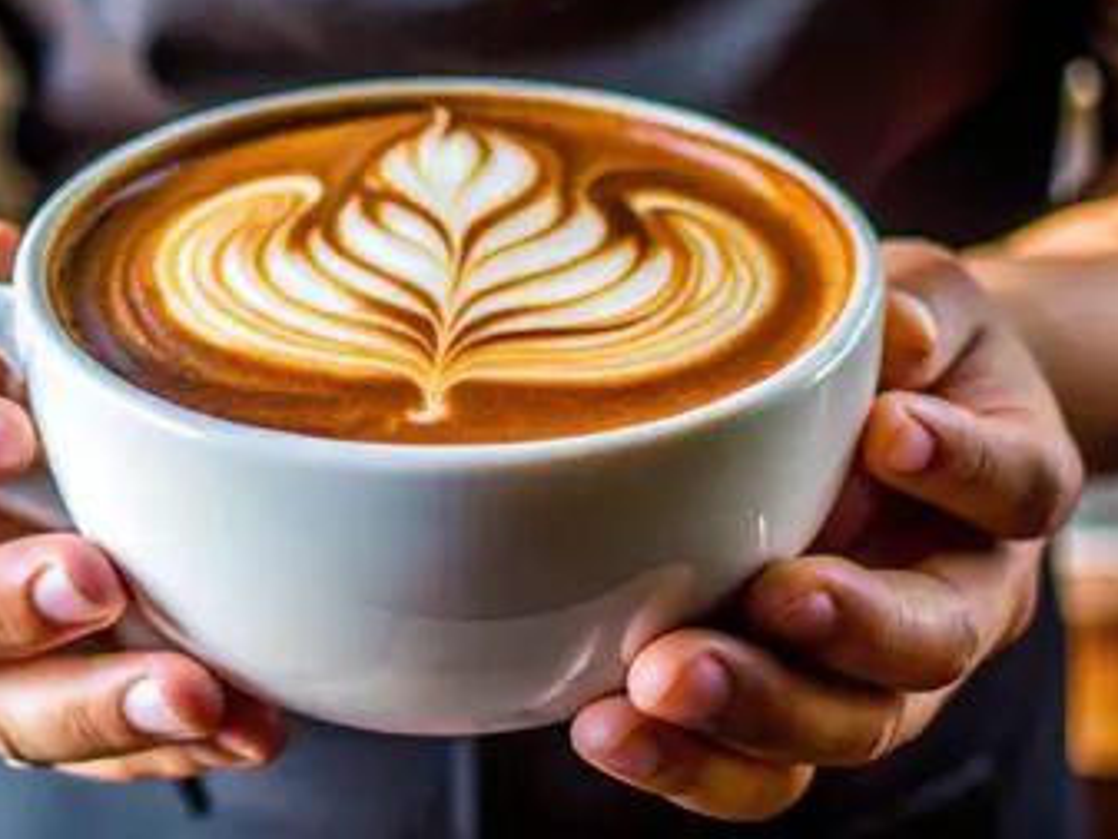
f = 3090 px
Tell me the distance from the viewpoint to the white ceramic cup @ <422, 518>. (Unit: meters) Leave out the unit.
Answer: 0.424
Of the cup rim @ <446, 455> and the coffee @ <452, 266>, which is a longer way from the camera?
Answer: coffee
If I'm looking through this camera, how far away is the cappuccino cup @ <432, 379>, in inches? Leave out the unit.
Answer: 18.0
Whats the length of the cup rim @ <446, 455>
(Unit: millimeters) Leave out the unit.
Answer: 127
